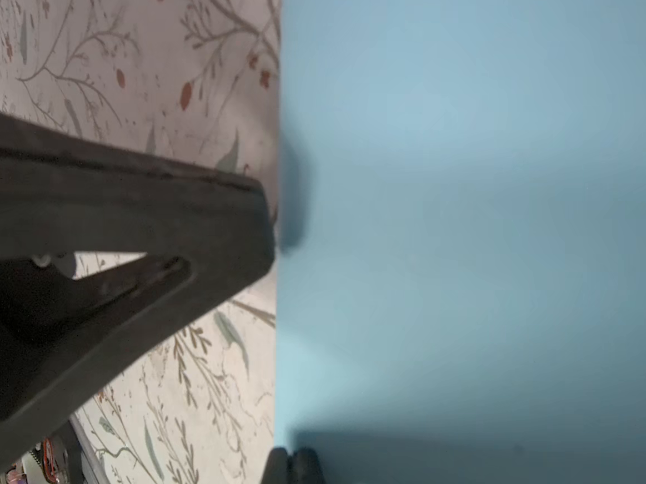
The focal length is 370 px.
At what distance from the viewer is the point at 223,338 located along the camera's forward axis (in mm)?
115

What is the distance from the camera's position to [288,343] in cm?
9.1

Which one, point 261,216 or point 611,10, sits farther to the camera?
point 261,216

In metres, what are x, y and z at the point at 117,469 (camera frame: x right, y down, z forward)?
(-0.128, 0.132, 0.216)

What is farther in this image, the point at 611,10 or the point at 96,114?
the point at 96,114

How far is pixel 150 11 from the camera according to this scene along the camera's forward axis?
0.12 meters

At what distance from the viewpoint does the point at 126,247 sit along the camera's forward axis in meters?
0.06

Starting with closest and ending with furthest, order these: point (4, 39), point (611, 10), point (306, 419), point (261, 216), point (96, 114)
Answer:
point (611, 10) → point (261, 216) → point (306, 419) → point (96, 114) → point (4, 39)

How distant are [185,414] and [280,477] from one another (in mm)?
79

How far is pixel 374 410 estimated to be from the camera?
76 millimetres

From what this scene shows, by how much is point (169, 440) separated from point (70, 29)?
0.18m

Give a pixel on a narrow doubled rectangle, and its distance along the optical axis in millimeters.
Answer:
[543, 223], 51 millimeters

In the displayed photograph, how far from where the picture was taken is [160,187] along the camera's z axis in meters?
0.06

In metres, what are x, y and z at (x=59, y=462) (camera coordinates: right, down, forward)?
(-0.226, 0.176, 0.294)

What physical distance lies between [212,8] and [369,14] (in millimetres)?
57

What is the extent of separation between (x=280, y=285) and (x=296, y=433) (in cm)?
3.6

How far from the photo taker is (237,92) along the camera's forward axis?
9.5cm

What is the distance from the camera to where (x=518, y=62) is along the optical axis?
49 mm
